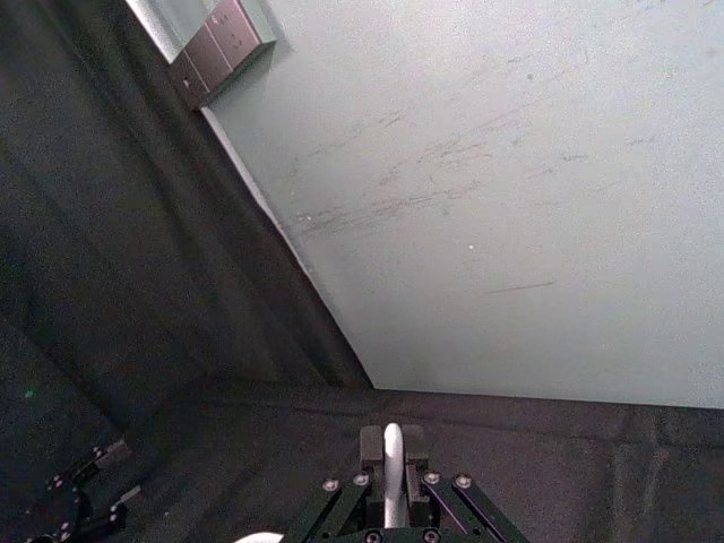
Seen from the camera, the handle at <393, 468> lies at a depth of 14.3 centimetres.
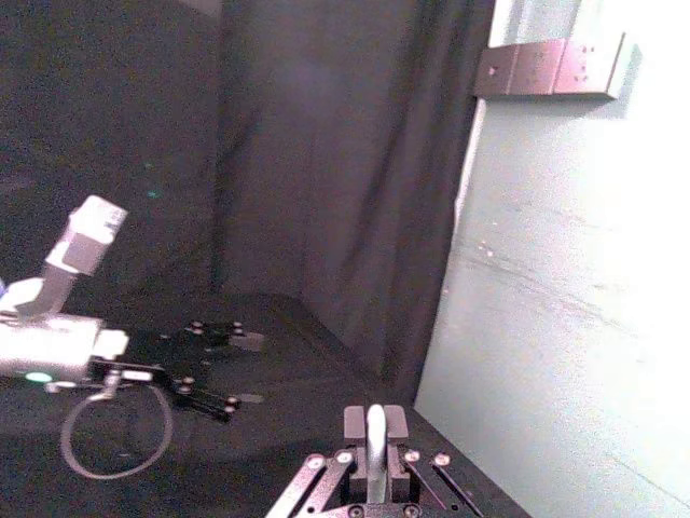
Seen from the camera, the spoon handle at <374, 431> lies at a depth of 14.2 centimetres.
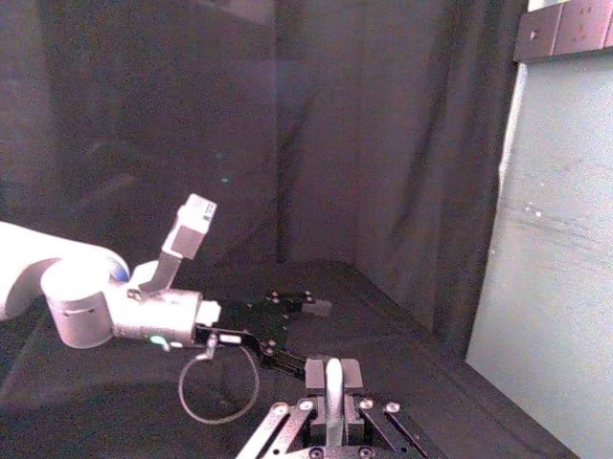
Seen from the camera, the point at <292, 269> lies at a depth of 86.8 centimetres.
